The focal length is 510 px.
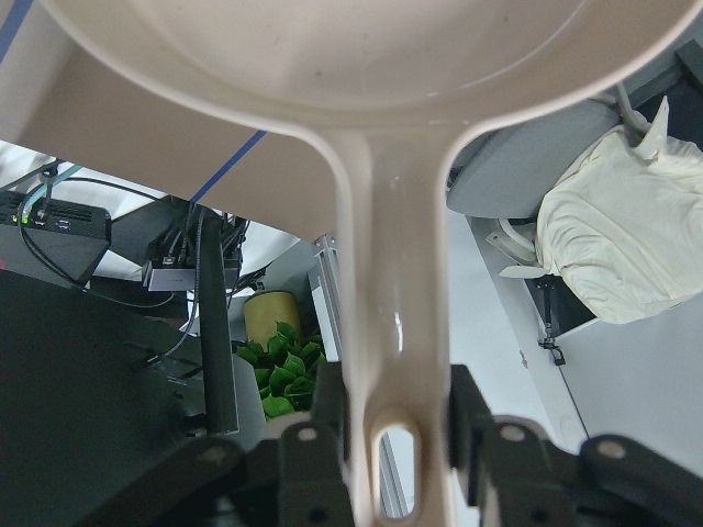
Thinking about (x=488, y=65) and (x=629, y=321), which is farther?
(x=629, y=321)

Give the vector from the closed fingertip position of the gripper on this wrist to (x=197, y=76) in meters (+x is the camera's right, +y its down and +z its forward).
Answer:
(-0.067, -0.101, 0.014)

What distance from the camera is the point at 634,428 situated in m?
1.564

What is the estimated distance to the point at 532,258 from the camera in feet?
5.407

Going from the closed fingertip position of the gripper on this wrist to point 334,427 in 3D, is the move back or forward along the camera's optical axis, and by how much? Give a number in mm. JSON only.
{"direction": "back", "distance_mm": 41}

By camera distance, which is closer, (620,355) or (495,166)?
(495,166)

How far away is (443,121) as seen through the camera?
0.493 ft

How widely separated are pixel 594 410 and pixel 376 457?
176.6cm

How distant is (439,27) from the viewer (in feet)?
0.617

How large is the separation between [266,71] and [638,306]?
1.509 m

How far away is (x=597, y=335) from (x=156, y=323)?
1430 mm

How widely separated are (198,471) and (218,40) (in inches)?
5.92

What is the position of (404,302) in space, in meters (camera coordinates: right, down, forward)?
(0.012, 0.011, 0.143)

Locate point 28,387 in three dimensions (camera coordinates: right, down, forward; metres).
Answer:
(-0.331, 0.124, 0.508)

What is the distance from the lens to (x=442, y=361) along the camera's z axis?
0.464ft

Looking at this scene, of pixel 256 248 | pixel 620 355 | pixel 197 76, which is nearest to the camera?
pixel 197 76

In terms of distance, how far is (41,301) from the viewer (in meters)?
0.582

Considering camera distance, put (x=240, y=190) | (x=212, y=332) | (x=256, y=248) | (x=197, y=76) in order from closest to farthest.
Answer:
1. (x=197, y=76)
2. (x=240, y=190)
3. (x=212, y=332)
4. (x=256, y=248)

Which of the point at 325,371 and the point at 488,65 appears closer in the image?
the point at 325,371

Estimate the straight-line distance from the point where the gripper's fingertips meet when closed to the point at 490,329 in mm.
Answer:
1632

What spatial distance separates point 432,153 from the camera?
0.145 meters

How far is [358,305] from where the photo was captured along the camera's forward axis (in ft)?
0.472

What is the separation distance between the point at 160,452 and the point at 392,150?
0.590 meters

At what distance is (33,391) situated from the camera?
512mm

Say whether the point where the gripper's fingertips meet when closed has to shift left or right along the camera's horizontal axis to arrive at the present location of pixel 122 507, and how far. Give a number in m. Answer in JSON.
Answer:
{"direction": "left", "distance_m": 0.051}

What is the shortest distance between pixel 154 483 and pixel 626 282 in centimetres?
155.1

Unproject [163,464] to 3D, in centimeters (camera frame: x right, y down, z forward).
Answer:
(-3.8, 3.9, 9.9)
